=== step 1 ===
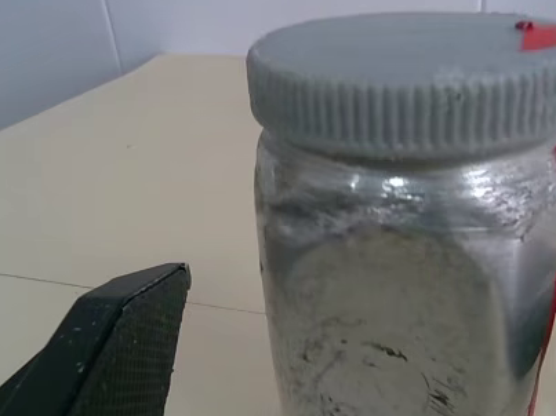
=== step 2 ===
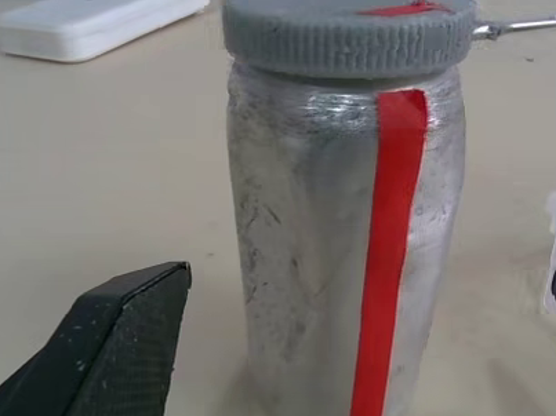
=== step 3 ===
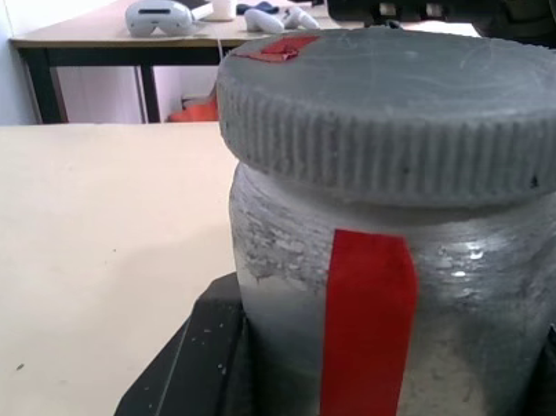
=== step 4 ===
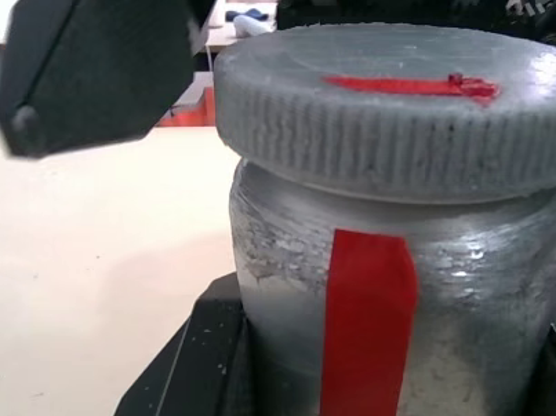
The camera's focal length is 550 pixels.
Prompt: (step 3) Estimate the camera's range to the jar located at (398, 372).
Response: 6.0 cm

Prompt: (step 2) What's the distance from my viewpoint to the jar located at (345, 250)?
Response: 10.8 cm

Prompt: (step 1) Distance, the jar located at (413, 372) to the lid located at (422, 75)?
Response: 4.5 cm

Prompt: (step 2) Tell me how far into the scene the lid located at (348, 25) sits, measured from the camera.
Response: 8.9 cm

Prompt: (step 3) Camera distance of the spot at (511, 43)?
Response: 7.8 cm

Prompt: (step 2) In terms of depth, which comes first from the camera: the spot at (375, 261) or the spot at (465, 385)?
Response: the spot at (375, 261)

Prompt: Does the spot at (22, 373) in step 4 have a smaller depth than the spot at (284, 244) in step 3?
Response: no

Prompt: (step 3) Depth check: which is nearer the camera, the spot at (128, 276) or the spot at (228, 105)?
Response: the spot at (228, 105)

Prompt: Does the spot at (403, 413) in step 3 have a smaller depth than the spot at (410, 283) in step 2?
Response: yes

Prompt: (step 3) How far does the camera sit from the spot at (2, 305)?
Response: 35.9 cm

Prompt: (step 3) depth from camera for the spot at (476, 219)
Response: 5.7 cm

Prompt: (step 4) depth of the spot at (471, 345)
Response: 5.8 cm

